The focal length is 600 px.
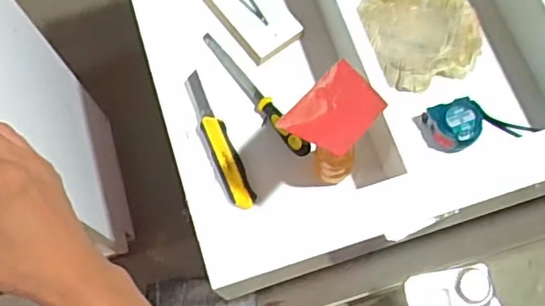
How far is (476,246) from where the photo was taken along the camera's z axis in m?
1.24

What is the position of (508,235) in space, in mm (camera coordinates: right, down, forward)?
(508, 178, 1294)

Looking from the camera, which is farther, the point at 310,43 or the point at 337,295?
the point at 337,295

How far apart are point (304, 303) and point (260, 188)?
1.453ft

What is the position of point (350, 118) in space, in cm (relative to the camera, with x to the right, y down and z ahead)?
(8.7, -3.8, 67.0)

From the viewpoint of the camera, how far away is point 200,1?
3.174 ft

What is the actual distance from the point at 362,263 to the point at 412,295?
0.12 meters

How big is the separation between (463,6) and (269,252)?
0.51m

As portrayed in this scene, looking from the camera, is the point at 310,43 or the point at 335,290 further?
the point at 335,290

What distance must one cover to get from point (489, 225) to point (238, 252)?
2.344 ft

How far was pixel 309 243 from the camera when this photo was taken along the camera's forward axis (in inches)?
30.32

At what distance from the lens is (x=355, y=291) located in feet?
3.94

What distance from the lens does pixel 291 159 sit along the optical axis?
0.87m

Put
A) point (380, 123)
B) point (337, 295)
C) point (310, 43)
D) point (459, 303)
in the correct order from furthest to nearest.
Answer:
point (337, 295)
point (459, 303)
point (310, 43)
point (380, 123)

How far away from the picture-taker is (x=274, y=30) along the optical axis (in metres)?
0.93

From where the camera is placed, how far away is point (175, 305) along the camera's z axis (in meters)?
1.21

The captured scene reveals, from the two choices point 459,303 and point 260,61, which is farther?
point 459,303

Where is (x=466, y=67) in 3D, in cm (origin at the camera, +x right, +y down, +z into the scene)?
(30.2, -13.2, 93.5)

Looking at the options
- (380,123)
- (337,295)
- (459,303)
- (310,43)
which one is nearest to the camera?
(380,123)

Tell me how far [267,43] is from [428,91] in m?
0.26

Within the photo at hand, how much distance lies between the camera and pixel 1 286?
13.94 inches

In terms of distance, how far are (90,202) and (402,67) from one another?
1.891 feet

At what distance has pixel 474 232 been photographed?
1229 millimetres
